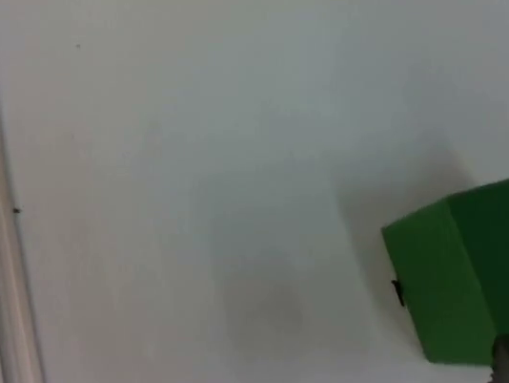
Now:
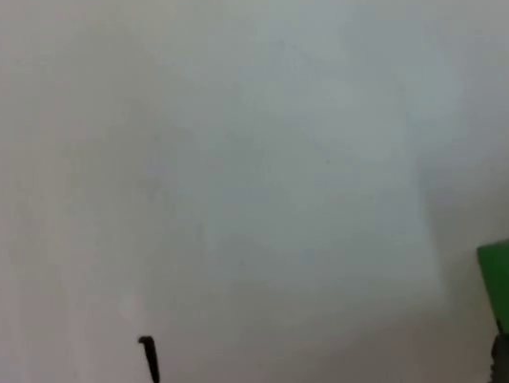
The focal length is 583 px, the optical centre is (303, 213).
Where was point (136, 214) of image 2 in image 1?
[379, 214]
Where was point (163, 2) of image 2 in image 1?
[382, 92]
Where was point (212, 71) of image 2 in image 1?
[411, 131]
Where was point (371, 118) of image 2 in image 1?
[501, 157]
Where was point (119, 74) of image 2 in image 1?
[363, 135]
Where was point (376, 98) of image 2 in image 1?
[503, 144]
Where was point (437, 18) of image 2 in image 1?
out of view
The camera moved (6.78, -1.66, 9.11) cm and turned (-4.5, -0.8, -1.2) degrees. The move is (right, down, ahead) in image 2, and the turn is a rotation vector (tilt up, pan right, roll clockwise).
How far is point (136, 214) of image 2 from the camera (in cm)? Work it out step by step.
In image 1: (379, 214)
Lens distortion: small
Without the rotation = (379, 214) rotated by (4.5, 0.8, 1.2) degrees = (388, 170)
Disparity in x = 388 − 136 = 252 px
Pixels from centre = 388 − 303 = 85 px
Depth = (focal length × move right − pixels from centre × move ahead) / disparity = (583 × 6.78 − 85 × 9.11) / 252 = (3952.74 − 774.35) / 252 = 3178.39 / 252 = 12.6 cm
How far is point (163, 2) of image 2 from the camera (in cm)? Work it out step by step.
In image 1: (382, 92)
Lens distortion: small
Without the rotation = (382, 92) rotated by (4.5, 0.8, 1.2) degrees = (395, 45)
Disparity in x = 395 − 163 = 232 px
Pixels from centre = 395 − 303 = 92 px
Depth = (focal length × move right − pixels from centre × move ahead) / disparity = (583 × 6.78 − 92 × 9.11) / 232 = (3952.74 − 838.12) / 232 = 3114.62 / 232 = 13.4 cm
